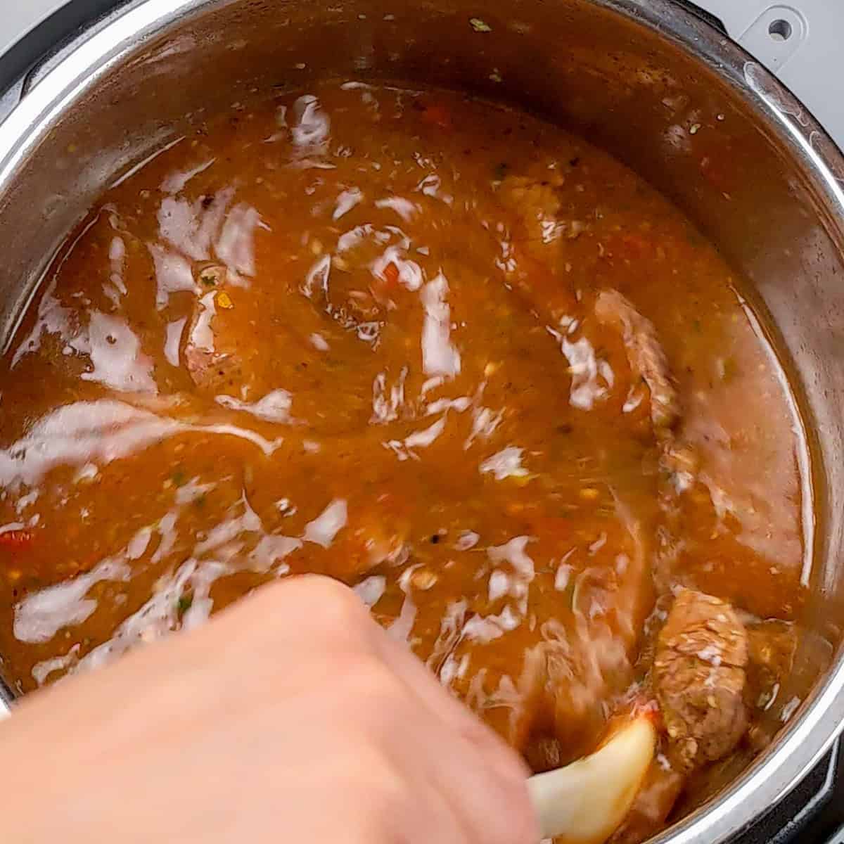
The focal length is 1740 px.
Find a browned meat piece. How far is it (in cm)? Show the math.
Pixel: (702, 679)
Endpoints: (700, 592), (702, 761)
Size in pixels = √((702 − 700)² + (761 − 592)²) = 169 px
Real size ≈ 4.4 cm
Depth = focal length × real size ÷ size in pixels = 1740 × 4.4 ÷ 169 = 45.3 cm
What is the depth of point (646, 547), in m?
0.48
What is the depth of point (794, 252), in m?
0.50
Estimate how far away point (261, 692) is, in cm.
31.0
